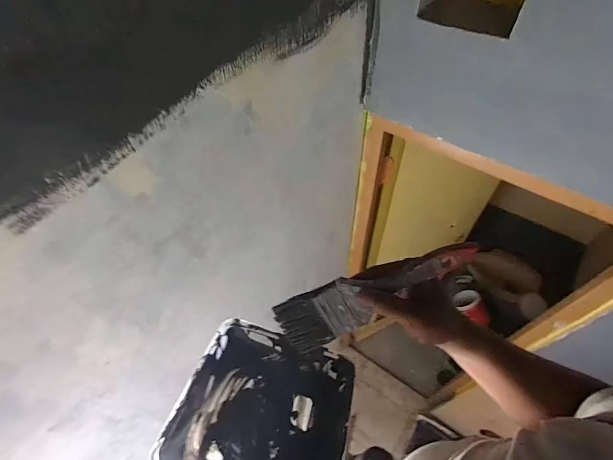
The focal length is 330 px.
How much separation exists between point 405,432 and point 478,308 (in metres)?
0.906

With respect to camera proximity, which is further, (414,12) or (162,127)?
(414,12)

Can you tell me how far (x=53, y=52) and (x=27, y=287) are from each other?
8.90 inches

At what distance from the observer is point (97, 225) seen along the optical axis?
1.216ft

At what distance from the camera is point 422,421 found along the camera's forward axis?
2006 mm

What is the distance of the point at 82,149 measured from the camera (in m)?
0.320

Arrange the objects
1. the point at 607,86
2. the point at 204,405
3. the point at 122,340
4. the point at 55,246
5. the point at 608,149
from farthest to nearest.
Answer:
the point at 608,149 > the point at 607,86 > the point at 122,340 > the point at 204,405 > the point at 55,246

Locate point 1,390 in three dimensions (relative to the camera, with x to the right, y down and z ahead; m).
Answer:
(-0.338, 0.177, 0.369)

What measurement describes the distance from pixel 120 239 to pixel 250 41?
29.8 centimetres

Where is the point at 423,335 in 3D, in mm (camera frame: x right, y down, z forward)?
(117, 106, 337)

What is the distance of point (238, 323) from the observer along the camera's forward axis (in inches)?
19.08

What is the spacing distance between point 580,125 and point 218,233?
701 millimetres

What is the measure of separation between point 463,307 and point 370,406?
88.2 cm

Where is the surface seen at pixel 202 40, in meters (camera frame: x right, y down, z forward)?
(-0.118, -0.215, 0.377)

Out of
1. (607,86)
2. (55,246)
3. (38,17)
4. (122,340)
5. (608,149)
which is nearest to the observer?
(38,17)

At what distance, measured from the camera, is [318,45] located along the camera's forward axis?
0.545m

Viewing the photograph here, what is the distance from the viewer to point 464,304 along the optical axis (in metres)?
2.167

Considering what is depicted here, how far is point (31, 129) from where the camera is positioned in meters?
0.281

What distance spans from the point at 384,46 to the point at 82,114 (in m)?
0.578

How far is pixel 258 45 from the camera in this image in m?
0.441

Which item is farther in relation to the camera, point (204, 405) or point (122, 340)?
point (122, 340)

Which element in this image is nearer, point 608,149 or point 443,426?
point 608,149

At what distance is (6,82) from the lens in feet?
0.846
